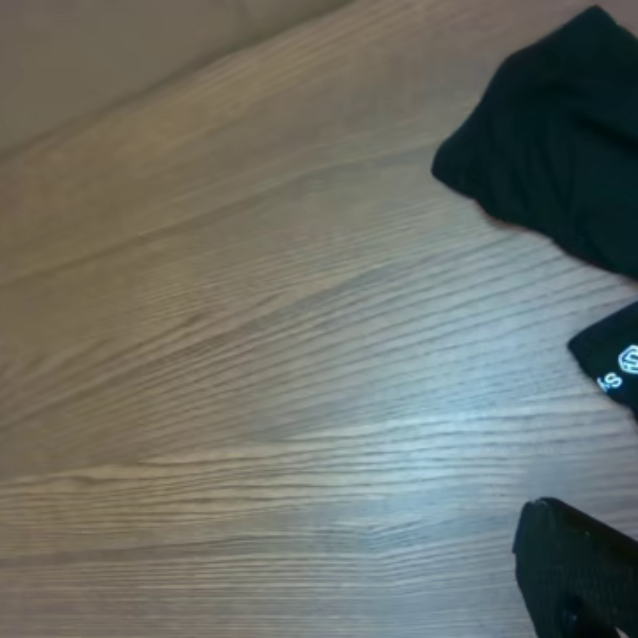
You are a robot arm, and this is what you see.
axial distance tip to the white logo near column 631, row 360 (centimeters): 24.6
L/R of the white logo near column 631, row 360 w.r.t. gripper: right
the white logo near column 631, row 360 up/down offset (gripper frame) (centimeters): down: 10.4
